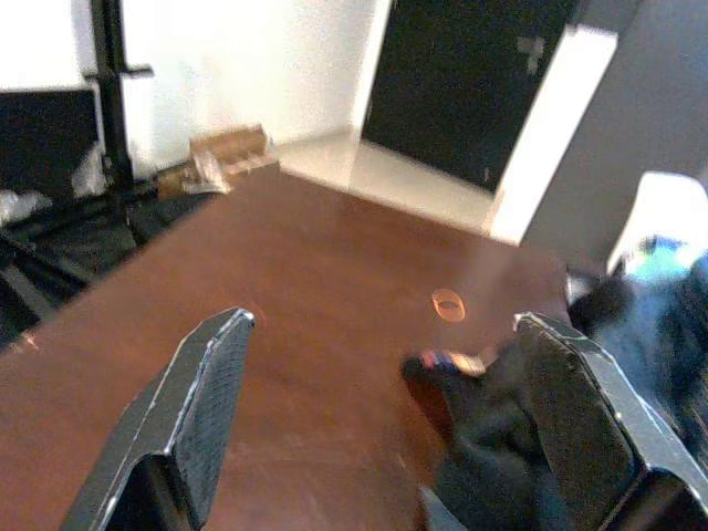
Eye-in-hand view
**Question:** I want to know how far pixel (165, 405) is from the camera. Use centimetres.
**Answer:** About 7.3 centimetres.

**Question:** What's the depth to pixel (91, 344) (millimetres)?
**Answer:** About 400 millimetres.

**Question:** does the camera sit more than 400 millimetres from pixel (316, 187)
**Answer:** Yes.

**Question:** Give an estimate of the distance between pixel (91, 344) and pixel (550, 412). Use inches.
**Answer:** About 16.4 inches.

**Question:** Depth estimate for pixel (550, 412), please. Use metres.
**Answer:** About 0.093 metres.

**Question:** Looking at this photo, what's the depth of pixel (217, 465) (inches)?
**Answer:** About 3.3 inches.

